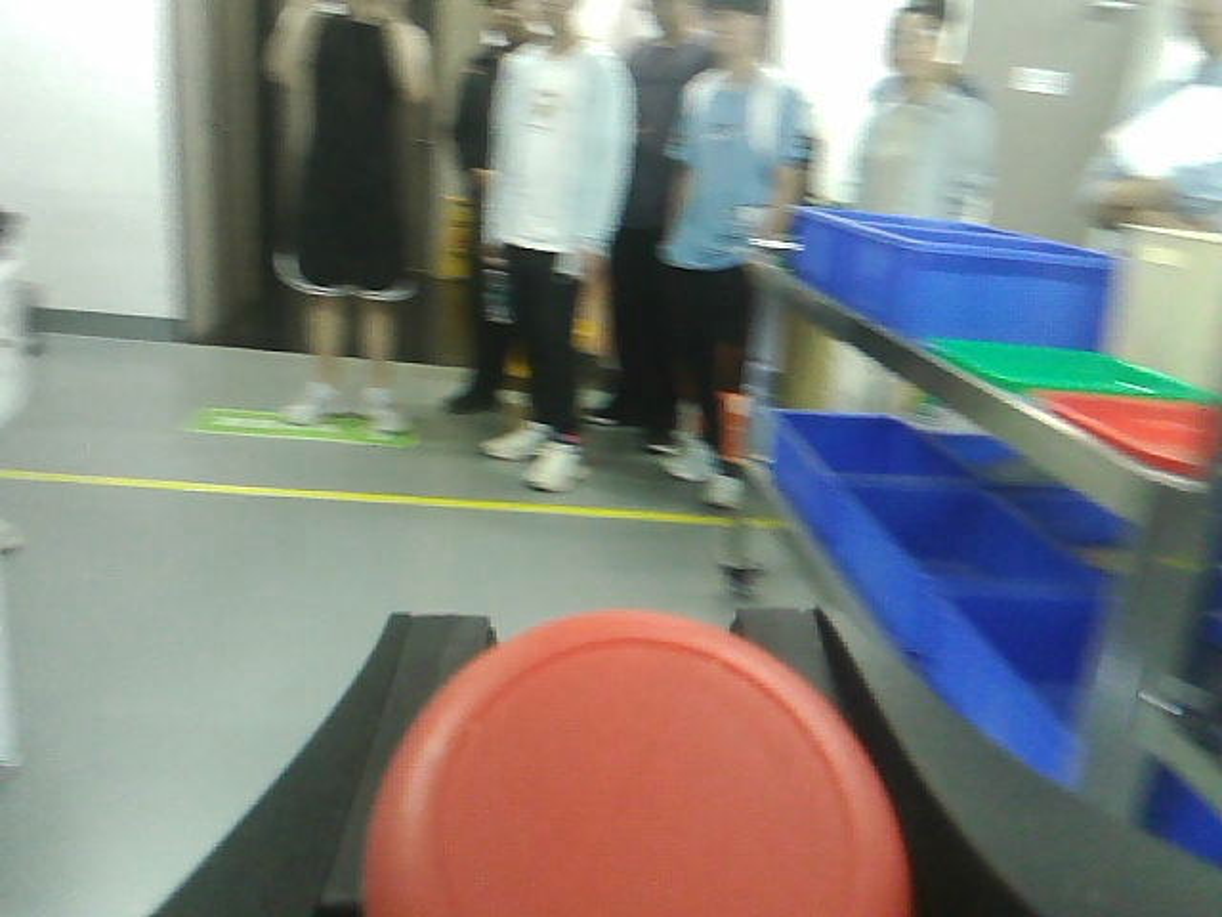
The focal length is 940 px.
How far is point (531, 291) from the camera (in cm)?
312.6
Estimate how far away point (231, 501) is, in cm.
277.3
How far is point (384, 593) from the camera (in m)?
2.34
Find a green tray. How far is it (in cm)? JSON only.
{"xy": [995, 367], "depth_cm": 139.5}
